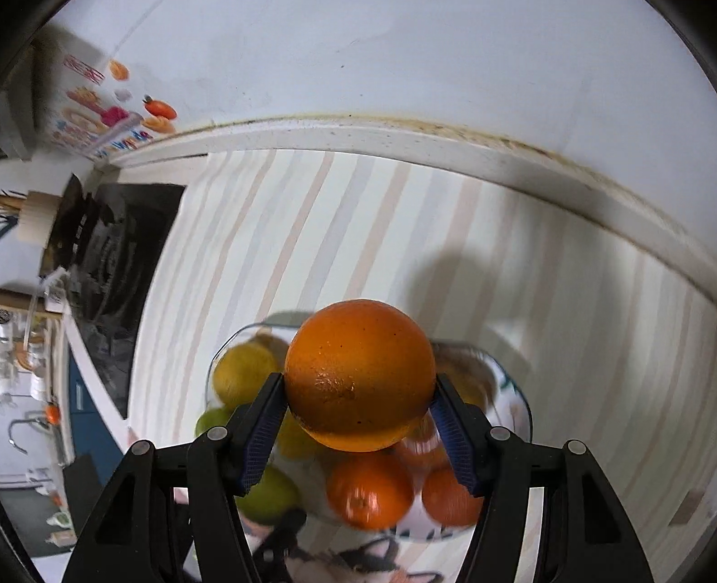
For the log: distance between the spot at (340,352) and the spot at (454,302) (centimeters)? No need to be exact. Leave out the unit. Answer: 13
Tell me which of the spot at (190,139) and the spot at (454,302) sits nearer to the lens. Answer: spot at (454,302)
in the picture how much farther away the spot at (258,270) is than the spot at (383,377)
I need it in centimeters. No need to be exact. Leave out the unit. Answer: 17
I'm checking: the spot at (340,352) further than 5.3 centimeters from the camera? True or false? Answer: true
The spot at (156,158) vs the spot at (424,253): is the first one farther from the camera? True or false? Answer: true
